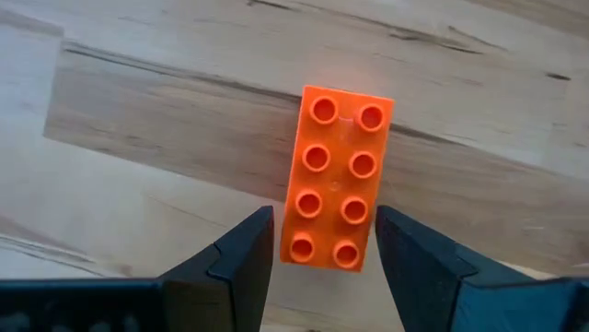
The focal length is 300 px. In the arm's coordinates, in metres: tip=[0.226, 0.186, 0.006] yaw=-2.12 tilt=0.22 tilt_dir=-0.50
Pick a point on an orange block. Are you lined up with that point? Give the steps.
Orange block: at (336, 175)
Spot straight below the gripper: (328, 217)
Error right in the image ≈ 0.002 m
Error up in the image ≈ 0.016 m
Image right, in the arm's axes = (cos(yaw), sin(yaw)) = (cos(-2.12), sin(-2.12)) = (-0.522, -0.853)
Image up, in the arm's axes = (-sin(yaw), cos(yaw)) = (0.853, -0.522)
Move = error right × image right + error up × image up = 0.002 × (-0.522, -0.853) + 0.016 × (0.853, -0.522) = (0.013, -0.010) m
Goal = tip + move = (0.226, 0.186) + (0.013, -0.010) = (0.239, 0.176) m
Distance to move = √(0.013² + (-0.010)²) = 0.016 m
Lined up (within 0.02 m)? 0.016 < 0.02, so yes
